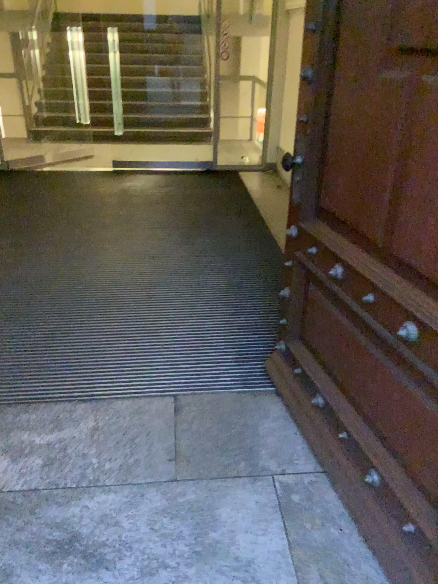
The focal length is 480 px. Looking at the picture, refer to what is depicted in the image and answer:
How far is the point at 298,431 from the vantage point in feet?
6.72

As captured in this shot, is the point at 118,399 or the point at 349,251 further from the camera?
the point at 118,399

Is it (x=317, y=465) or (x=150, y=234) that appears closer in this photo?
(x=317, y=465)

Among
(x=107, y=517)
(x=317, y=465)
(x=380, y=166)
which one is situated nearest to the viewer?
(x=380, y=166)

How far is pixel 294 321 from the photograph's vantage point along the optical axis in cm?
222

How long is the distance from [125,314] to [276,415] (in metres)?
1.18

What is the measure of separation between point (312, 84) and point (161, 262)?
6.62 feet

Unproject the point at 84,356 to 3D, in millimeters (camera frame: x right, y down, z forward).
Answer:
(-694, 365, 2514)

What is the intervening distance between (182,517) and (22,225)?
3.18 m

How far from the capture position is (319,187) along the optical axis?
1864mm

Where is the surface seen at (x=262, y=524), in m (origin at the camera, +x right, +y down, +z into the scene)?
(0.15, 0.82, 1.66)

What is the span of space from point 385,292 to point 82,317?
1915 millimetres

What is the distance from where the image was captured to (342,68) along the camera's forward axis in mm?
1596

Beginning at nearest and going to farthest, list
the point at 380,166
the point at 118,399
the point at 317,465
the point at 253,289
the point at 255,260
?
the point at 380,166
the point at 317,465
the point at 118,399
the point at 253,289
the point at 255,260

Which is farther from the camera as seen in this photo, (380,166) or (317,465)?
(317,465)

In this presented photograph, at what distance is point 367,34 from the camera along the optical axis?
141cm

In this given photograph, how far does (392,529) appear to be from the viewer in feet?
5.07

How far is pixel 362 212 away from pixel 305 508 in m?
1.05

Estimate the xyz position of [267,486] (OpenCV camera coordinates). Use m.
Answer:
(0.18, 0.74, 1.80)

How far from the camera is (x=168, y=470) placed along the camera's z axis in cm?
186

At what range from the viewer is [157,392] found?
2.26 metres

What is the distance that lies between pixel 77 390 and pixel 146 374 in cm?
33

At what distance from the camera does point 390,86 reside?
1340 mm
